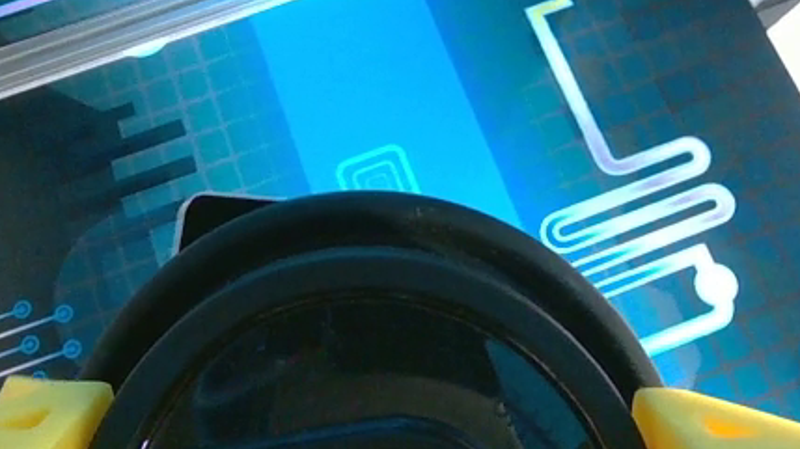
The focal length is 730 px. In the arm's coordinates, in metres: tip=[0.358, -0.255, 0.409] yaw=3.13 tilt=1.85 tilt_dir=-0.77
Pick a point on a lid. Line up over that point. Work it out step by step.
Lid: at (364, 345)
Spot straight below the gripper: (371, 423)
Offset right in the image ≈ -0.009 m
Offset up in the image ≈ -0.006 m, after correcting for the viewing angle (in raw pixels, the point is above the landing spot)
Image right, in the arm's axes = (cos(yaw), sin(yaw)) = (cos(3.13), sin(3.13)) = (-1.000, 0.012)
Image up, in the arm's axes = (-sin(yaw), cos(yaw)) = (-0.012, -1.000)
Move = offset right × image right + offset up × image up = -0.009 × (-1.000, 0.012) + (-0.006) × (-0.012, -1.000) = (0.009, 0.006) m
Goal = tip + move = (0.358, -0.255) + (0.009, 0.006) = (0.367, -0.249) m
Distance to move = √(0.009² + 0.006²) = 0.011 m
Lined up before moving (within 0.02 m)? 0.011 < 0.02, so yes
